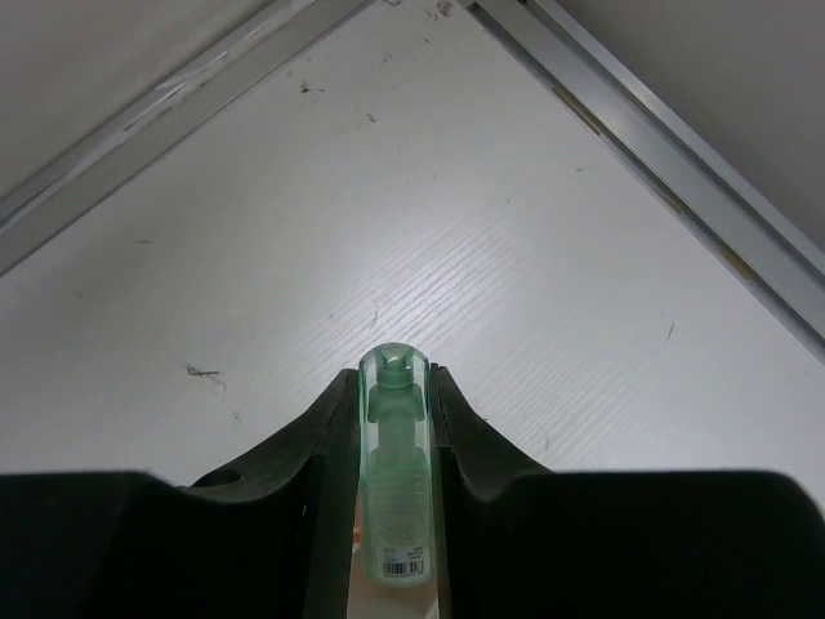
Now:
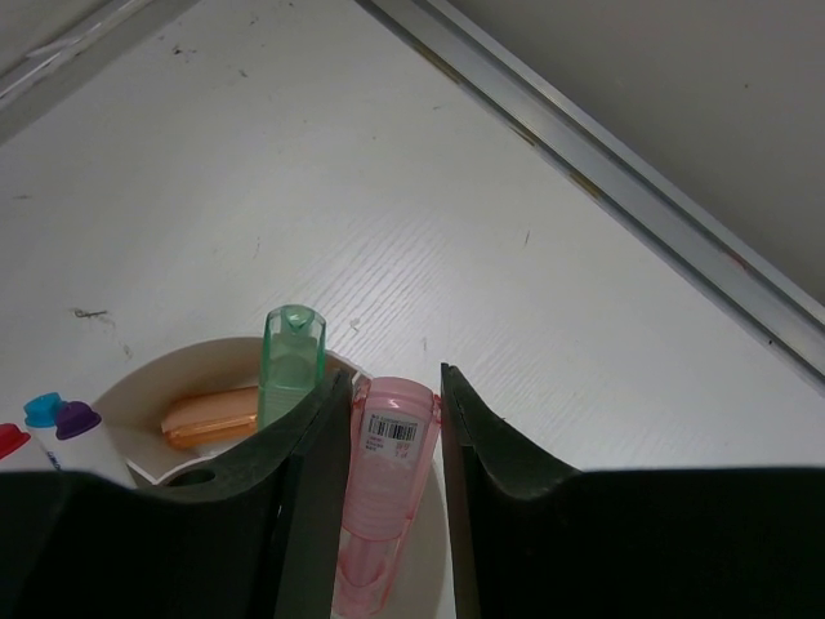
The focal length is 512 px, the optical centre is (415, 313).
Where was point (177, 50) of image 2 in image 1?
[304, 89]
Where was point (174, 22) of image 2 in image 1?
[302, 55]
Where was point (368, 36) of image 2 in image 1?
[507, 81]
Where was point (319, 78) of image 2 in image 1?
[451, 126]
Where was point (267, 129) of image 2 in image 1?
[393, 182]
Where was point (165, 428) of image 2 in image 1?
hidden
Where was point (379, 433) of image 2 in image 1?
moved
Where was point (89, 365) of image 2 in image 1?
[199, 428]
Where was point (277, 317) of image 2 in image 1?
moved
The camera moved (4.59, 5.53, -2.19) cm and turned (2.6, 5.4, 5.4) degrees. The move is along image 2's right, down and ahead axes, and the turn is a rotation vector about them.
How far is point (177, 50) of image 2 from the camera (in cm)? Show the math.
Match in image 1: (304, 89)
Lens distortion: small
Corrected for the turn = (304, 89) rotated by (-2.6, -5.4, -5.4) degrees = (235, 124)
Parallax in y = 124 - 50 = 74 px
Pixels from centre = 124 - 313 = -189 px
Depth = (focal length × move down - pixels from centre × move ahead) / parallax = (512 × 5.53 - (-189) × (-2.19)) / 74 = (2831.36 - 413.91) / 74 = 2417.45 / 74 = 32.7 cm
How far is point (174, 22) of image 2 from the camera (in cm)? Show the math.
Match in image 1: (302, 55)
Lens distortion: small
Corrected for the turn = (302, 55) rotated by (-2.6, -5.4, -5.4) degrees = (230, 91)
Parallax in y = 91 - 22 = 69 px
Pixels from centre = 91 - 313 = -222 px
Depth = (focal length × move down - pixels from centre × move ahead) / parallax = (512 × 5.53 - (-222) × (-2.19)) / 69 = (2831.36 - 486.18) / 69 = 2345.18 / 69 = 34.0 cm
